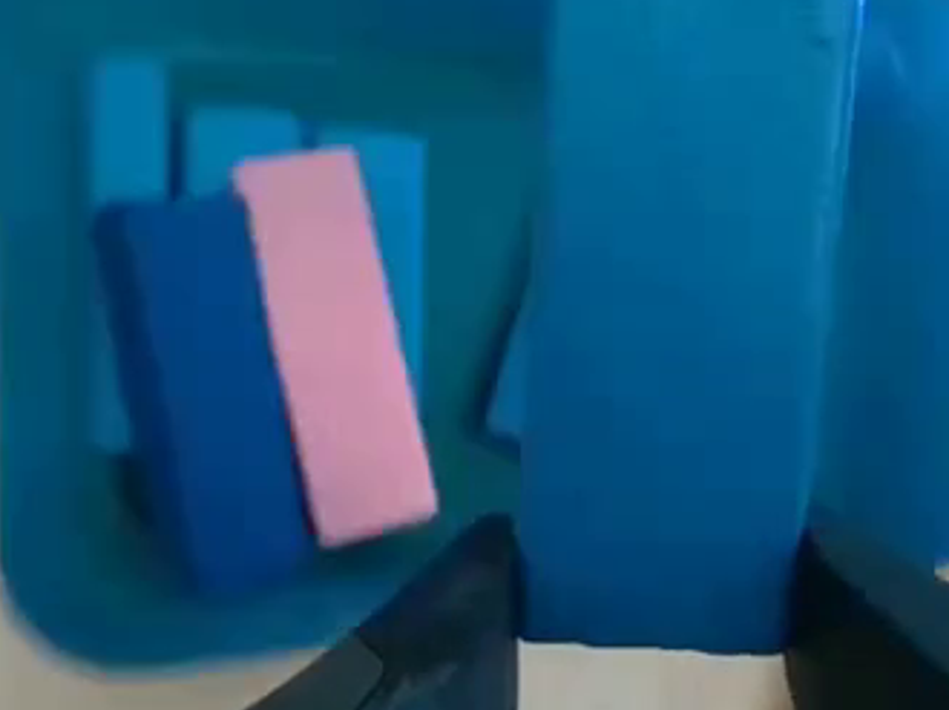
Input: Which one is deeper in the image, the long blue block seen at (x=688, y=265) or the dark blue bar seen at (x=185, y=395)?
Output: dark blue bar
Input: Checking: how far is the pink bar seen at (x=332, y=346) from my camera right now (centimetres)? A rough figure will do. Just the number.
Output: 19
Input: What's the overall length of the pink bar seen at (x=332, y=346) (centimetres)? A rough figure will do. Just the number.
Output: 8
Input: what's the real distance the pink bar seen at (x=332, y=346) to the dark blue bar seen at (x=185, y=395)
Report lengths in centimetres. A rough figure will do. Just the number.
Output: 3
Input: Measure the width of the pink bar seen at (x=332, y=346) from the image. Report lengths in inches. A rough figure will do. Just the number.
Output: 1
